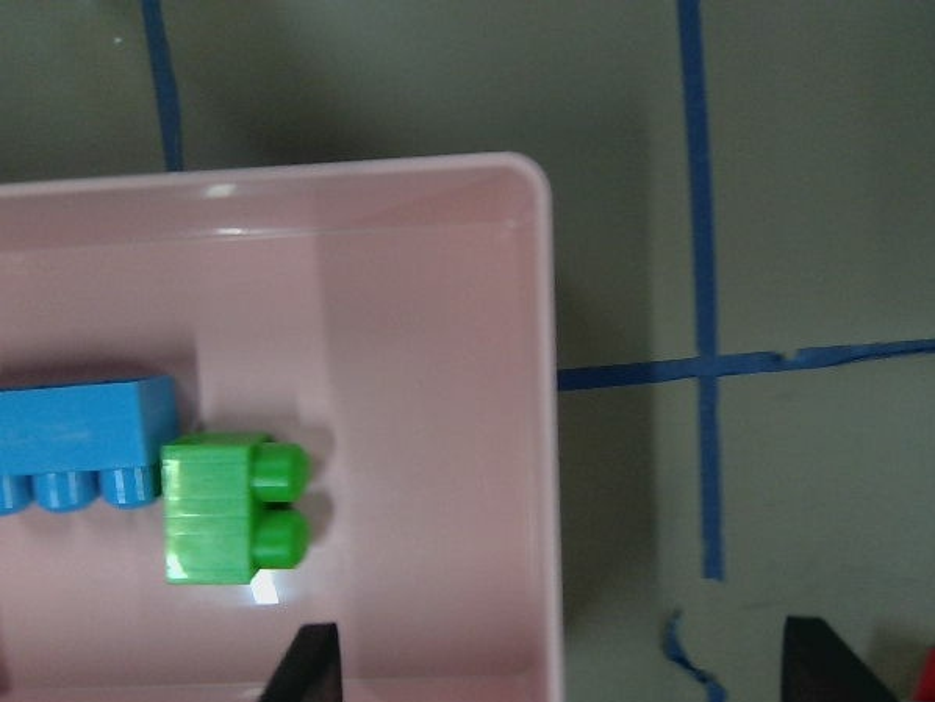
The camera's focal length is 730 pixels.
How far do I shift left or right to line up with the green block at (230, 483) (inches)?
Left 5.2 inches
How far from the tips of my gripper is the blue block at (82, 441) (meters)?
0.250 meters
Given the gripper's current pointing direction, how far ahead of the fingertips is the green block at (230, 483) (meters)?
0.156 meters
